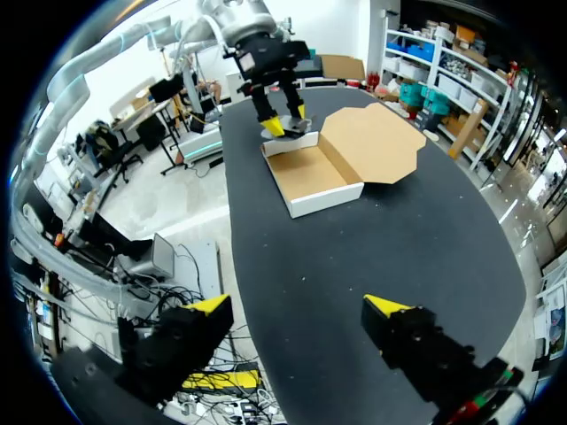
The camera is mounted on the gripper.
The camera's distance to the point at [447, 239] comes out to 0.295 m.
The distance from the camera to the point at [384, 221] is 0.324 m.
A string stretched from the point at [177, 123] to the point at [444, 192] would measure 3.410 m.
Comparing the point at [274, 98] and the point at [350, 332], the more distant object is the point at [274, 98].
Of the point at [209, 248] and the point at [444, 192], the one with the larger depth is the point at [209, 248].
